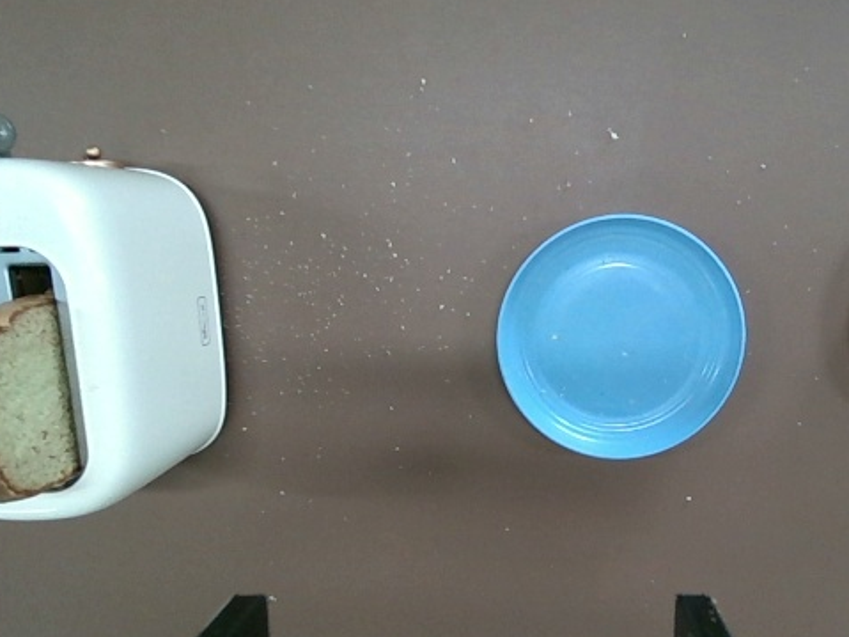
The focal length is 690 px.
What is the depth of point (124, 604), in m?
0.61
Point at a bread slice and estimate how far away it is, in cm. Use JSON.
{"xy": [9, 421], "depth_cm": 36.4}
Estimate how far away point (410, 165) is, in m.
0.55
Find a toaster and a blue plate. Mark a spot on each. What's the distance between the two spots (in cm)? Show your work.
Toaster: at (109, 235), depth ≈ 41.1 cm
Blue plate: at (621, 327), depth ≈ 56.3 cm
Difference across the image ≈ 33.5 cm
Depth difference = 56.3 - 41.1 = 15.2 cm
Total distance = √(difference across the image² + depth difference²) = √(33.5² + 15.2²) = 36.8 cm
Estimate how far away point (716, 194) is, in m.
0.55
